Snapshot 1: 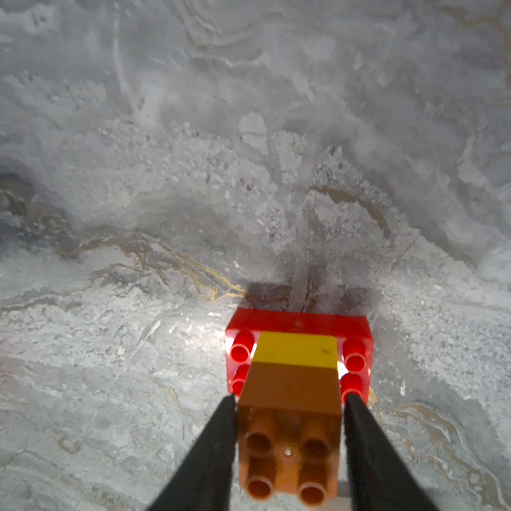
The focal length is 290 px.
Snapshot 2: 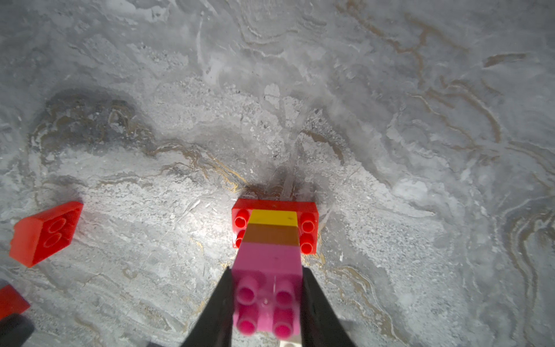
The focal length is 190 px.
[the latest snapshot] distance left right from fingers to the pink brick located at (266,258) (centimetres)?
0.2 cm to the left.

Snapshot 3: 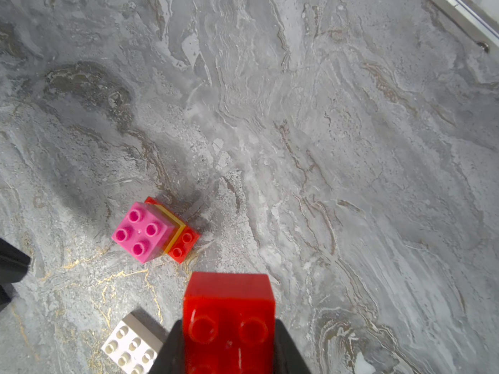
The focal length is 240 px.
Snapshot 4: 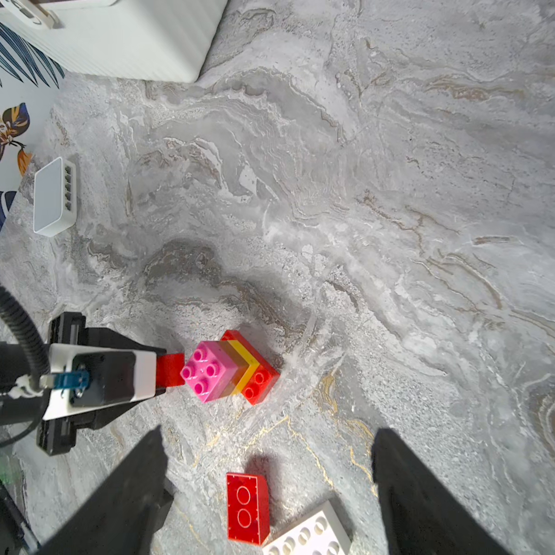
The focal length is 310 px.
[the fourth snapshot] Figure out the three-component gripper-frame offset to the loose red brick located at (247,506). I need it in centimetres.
2.3 cm to the left, 19.8 cm down and 9.1 cm forward.

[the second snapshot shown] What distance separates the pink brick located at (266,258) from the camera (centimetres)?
About 9.3 cm.

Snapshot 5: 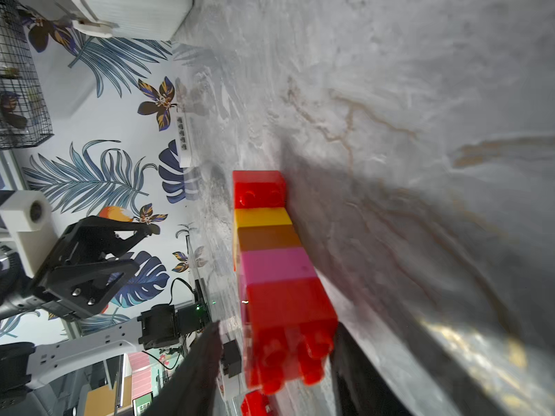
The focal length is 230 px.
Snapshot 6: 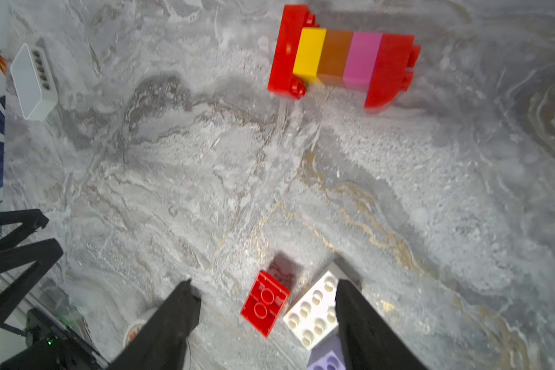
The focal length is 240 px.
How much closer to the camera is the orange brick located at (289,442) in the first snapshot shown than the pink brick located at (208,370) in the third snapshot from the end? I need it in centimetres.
15.6 cm.

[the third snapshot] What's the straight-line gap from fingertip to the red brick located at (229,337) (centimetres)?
About 1.5 cm.

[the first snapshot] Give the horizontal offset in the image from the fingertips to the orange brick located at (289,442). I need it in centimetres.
0.2 cm to the left.

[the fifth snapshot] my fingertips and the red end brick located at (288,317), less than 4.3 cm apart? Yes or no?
Yes.

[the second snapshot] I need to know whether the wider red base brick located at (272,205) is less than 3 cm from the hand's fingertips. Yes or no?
No.

